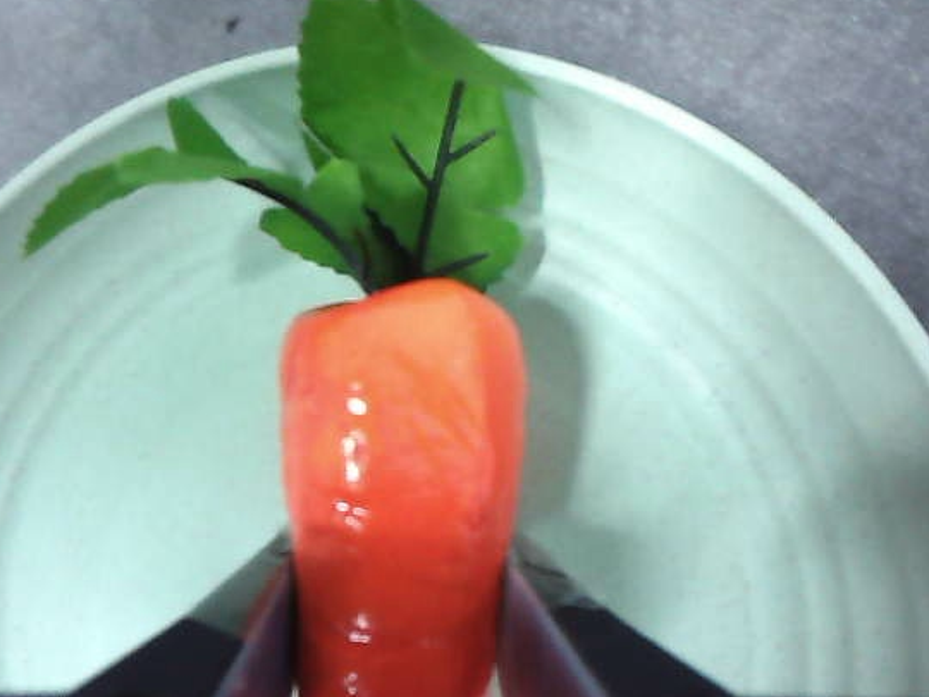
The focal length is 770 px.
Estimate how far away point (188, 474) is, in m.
0.155
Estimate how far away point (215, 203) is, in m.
0.157
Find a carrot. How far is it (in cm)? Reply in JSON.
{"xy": [406, 376], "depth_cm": 10.5}
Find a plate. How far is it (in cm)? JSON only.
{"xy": [59, 444], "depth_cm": 16.2}
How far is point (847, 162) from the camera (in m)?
0.140
